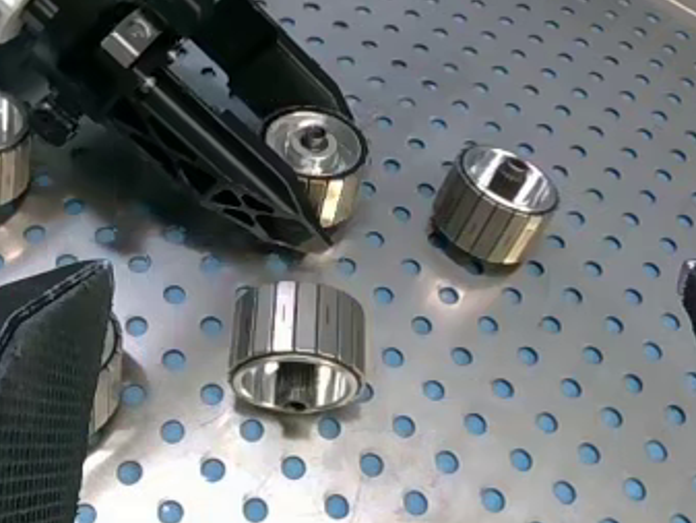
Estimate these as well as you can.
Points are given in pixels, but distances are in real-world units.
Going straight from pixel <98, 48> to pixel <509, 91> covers 169 mm.
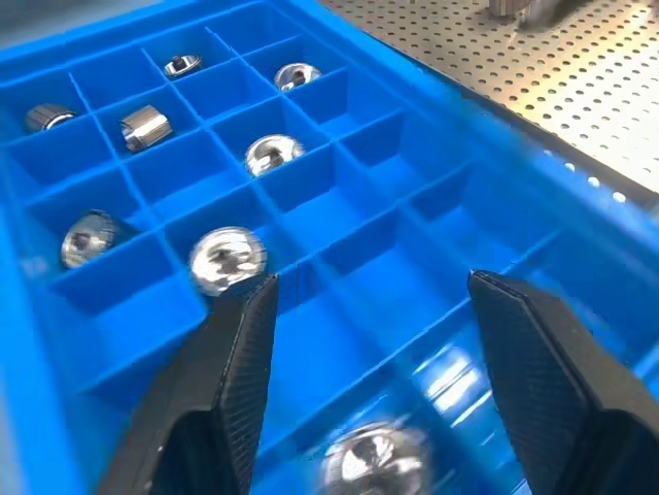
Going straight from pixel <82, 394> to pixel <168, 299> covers 77 mm.
